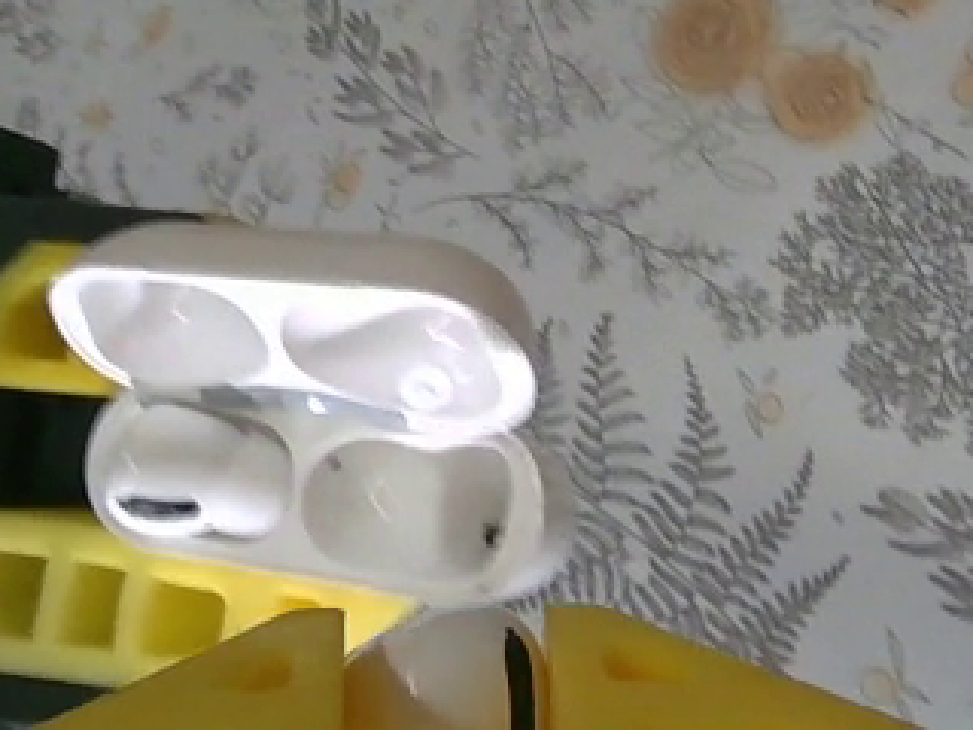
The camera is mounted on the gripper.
Estimate how far from the lens the earbud near 196,476 is. [centimeters] Roughly is fine.
Answer:
about 14 cm
Camera distance of the white charging case, in centimeters? Roughly is fine.
Answer:
about 13 cm
Work out how long the earbud near 196,476 is. [centimeters] Roughly is fine.
Answer:
about 2 cm
